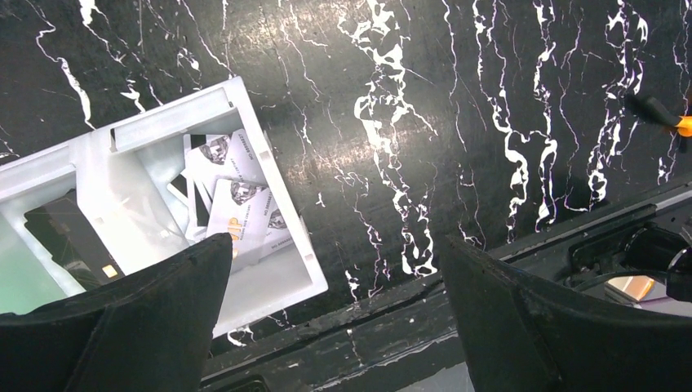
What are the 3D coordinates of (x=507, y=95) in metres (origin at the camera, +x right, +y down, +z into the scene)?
(0.172, -0.107, 0.359)

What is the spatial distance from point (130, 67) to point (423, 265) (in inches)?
13.51

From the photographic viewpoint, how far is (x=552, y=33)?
34.8 cm

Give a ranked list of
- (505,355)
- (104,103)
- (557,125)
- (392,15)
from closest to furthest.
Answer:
(505,355) < (104,103) < (392,15) < (557,125)

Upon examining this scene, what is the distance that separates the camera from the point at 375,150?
13.72 inches

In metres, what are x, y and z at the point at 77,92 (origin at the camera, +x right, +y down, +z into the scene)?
(-0.210, -0.086, 0.280)

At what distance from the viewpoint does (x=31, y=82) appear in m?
0.271

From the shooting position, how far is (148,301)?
8.6 cm

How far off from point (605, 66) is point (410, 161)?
0.236 metres

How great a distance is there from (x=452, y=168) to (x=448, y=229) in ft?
0.232

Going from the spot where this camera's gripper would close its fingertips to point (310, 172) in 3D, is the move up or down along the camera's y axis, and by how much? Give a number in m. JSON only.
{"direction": "up", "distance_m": 0.044}

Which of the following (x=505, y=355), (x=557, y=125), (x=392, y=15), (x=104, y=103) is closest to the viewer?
(x=505, y=355)

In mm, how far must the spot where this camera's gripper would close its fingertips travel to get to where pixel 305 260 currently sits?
140

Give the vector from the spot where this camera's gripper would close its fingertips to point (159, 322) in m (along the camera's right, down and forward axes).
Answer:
(-0.044, 0.014, -0.058)

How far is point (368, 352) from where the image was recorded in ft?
1.414

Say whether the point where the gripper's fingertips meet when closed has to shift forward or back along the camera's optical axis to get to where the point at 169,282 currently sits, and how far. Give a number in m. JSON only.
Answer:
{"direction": "back", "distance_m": 0.053}

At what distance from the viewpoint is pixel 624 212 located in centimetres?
44.5

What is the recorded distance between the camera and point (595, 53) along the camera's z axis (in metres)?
0.365

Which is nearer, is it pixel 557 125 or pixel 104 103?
pixel 104 103

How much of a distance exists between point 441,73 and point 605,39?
0.611 feet

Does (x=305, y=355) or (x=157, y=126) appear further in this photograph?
(x=305, y=355)

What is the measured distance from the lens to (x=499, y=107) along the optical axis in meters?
0.362

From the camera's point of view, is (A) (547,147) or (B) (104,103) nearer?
(B) (104,103)

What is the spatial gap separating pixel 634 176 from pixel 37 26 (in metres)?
0.622

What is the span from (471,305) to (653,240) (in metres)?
0.457

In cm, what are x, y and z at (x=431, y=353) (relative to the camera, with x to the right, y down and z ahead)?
(11.7, 19.6, 44.9)

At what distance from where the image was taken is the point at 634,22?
363mm
